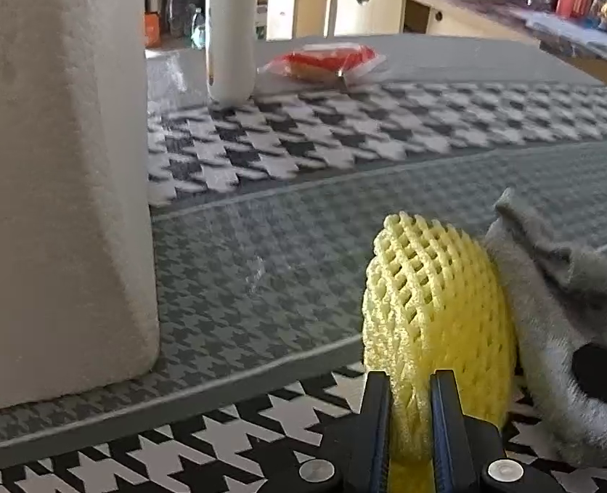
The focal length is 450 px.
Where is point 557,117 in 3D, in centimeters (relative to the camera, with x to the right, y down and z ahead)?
(22.2, -12.1, 34.5)

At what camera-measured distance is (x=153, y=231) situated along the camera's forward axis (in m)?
0.21

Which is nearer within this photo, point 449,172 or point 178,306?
point 178,306

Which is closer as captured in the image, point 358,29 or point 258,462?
point 258,462

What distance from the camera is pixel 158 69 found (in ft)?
1.28

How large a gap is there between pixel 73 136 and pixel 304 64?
0.966 feet

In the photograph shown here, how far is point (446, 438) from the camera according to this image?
0.09 m

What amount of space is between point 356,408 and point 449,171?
0.552ft

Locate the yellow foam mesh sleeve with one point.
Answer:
(442, 316)

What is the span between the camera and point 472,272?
0.15 metres

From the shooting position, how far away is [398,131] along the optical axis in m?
0.29

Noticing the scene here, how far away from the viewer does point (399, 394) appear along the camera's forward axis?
0.387ft

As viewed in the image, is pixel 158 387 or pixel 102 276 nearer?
pixel 102 276

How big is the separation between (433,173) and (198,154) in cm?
14.3

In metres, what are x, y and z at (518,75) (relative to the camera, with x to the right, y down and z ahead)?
(0.229, -0.196, 0.430)

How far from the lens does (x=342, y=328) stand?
0.551 ft

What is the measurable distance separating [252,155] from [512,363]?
0.620 ft

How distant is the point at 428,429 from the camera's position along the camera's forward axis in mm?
108
